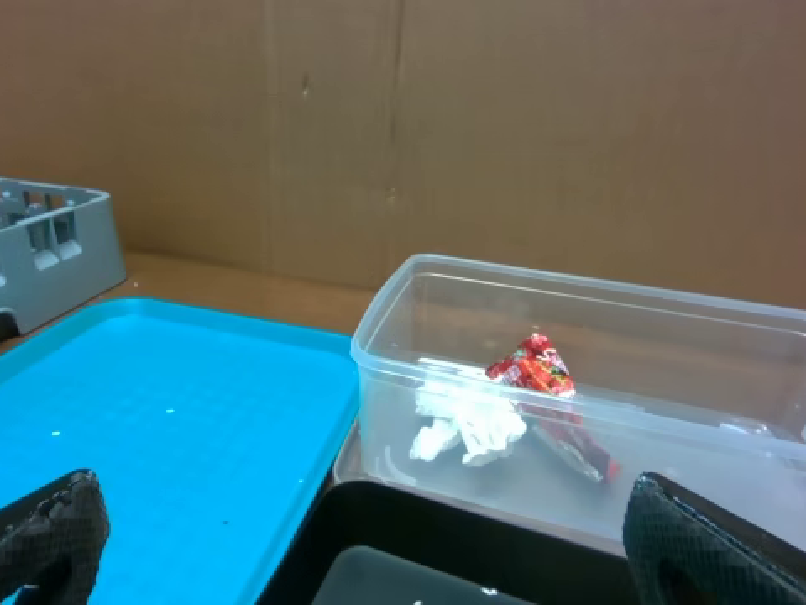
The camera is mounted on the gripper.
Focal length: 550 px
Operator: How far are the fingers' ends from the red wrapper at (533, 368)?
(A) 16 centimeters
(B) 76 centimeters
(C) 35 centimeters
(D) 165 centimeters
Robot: C
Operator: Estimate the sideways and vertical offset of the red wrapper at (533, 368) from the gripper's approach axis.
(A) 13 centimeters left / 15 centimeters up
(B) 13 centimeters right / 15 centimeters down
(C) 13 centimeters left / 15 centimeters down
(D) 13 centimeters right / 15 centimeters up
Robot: B
